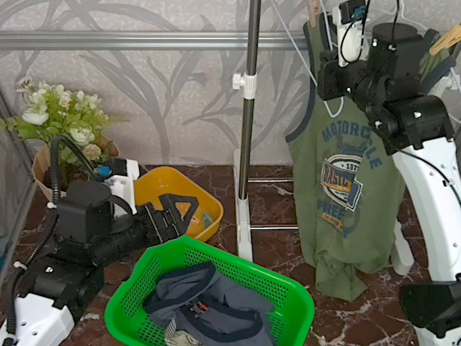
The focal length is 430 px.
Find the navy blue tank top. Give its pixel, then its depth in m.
(224, 328), 0.814 m
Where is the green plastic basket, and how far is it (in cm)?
(290, 303), 88.5 cm
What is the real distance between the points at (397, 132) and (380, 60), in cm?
10.1
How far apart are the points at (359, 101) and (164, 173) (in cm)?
61.6
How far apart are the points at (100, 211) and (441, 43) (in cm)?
56.8
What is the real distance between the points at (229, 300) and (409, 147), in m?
0.48
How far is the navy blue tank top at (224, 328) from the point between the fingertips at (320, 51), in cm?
53.3
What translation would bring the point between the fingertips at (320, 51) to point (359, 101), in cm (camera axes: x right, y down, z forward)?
2.7, 11.8, -12.5
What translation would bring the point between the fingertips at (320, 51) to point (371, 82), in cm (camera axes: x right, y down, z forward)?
4.0, 9.5, -14.2
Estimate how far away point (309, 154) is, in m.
1.01
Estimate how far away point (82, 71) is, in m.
1.04
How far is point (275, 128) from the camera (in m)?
1.18
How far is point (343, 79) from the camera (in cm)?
67.0
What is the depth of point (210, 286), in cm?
90.7
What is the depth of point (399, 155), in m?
0.57
